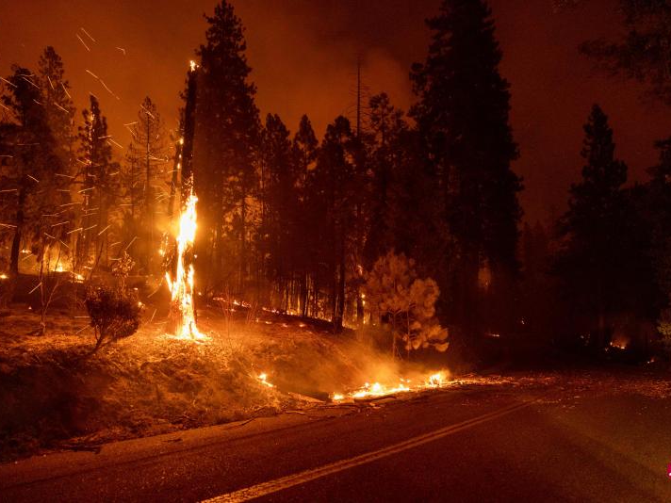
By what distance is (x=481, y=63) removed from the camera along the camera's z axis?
1312 inches

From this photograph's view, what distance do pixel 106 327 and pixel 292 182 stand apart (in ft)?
112

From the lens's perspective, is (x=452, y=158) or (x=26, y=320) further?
(x=452, y=158)

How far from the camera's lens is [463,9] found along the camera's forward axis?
33436mm

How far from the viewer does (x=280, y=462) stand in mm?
7021

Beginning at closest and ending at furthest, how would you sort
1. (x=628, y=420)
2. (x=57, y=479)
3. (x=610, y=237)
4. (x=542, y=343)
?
(x=57, y=479)
(x=628, y=420)
(x=610, y=237)
(x=542, y=343)

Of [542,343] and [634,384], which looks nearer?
[634,384]

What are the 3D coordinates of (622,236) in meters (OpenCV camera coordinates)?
(24.40, -1.24, 43.65)

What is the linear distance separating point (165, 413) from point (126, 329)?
2.45 m

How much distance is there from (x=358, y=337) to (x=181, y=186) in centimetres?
1276

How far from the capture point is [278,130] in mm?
46262

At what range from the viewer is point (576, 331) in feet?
170

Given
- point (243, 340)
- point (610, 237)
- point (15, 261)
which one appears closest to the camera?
point (243, 340)

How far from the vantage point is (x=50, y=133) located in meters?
29.1

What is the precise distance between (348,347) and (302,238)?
70.1ft

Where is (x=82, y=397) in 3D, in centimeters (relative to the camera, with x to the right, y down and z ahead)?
(-471, 271, 952)

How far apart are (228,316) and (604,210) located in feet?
124

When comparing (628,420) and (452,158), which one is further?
(452,158)

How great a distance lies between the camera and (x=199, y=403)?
11177 mm

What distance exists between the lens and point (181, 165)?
15.2m

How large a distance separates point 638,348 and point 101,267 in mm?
41331

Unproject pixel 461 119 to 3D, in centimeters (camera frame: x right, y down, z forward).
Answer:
(806, -848, 3284)

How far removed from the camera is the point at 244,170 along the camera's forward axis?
118 ft
